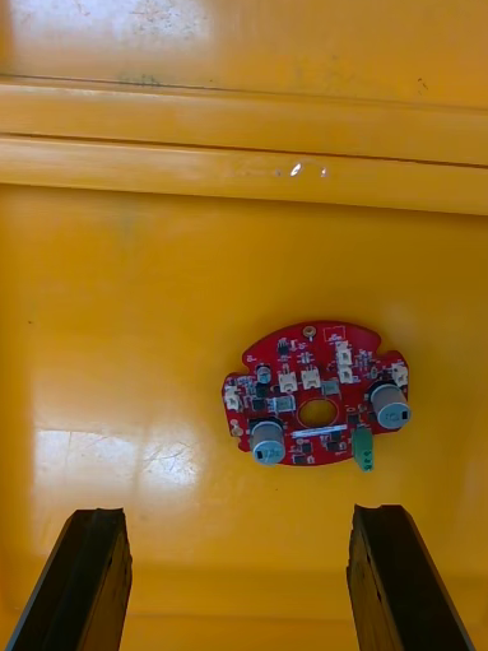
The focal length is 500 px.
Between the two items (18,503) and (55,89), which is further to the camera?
(18,503)

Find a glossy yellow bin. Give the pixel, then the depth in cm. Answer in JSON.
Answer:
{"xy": [256, 134], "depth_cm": 15.3}

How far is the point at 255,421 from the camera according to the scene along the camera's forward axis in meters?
0.259

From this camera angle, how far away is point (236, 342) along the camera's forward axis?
0.828ft

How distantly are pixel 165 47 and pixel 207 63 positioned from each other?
0.018 m

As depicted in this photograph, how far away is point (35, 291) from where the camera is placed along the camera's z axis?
0.791 ft

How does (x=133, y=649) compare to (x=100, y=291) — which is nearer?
(x=100, y=291)

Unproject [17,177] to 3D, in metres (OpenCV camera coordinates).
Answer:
(-0.074, -0.048, 0.159)

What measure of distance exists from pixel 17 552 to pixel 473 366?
0.926ft

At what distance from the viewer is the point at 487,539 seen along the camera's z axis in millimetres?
305

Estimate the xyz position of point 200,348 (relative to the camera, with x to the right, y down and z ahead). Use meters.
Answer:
(-0.022, 0.011, 0.253)

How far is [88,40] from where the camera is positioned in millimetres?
198

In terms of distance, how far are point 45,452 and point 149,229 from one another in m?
0.140

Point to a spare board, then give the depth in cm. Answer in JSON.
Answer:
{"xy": [316, 394], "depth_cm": 25.3}

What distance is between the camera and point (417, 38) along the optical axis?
199 millimetres

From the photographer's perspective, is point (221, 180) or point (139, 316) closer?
point (221, 180)

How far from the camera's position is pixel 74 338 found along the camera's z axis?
0.251 metres

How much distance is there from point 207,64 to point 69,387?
171 mm

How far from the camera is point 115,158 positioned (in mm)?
156
